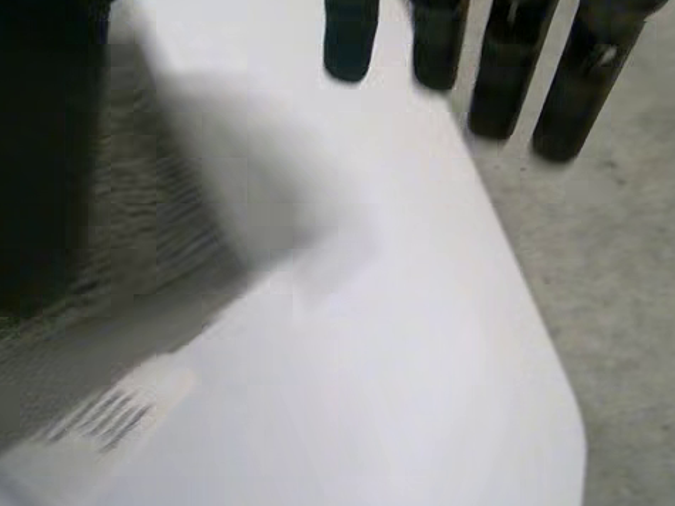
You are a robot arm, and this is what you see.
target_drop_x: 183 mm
1. If I'm looking through this camera, how far away is pixel (493, 502)? Round it.
31 cm
2. what depth is pixel (367, 317) at
Round it.
25 cm
3. Pixel (289, 34) to pixel (206, 73), how far? Round it.
9 cm
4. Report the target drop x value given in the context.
183 mm
5. Which is at a greater distance from the camera, pixel (530, 165) or the spot @ (98, 428)?
Pixel (530, 165)
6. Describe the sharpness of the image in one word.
Blurry
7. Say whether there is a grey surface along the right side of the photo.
Yes, there is.
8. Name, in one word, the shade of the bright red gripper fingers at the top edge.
Black
